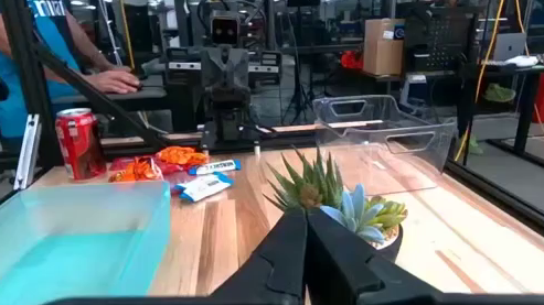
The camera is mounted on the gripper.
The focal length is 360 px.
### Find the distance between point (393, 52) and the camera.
2453 millimetres

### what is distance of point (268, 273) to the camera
65 millimetres

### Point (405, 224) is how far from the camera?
466 millimetres

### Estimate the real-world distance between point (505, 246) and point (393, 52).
2263 millimetres

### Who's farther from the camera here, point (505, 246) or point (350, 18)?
point (350, 18)

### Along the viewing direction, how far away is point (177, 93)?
1167 millimetres

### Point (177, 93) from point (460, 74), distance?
2075 millimetres

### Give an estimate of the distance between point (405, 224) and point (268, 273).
444 millimetres

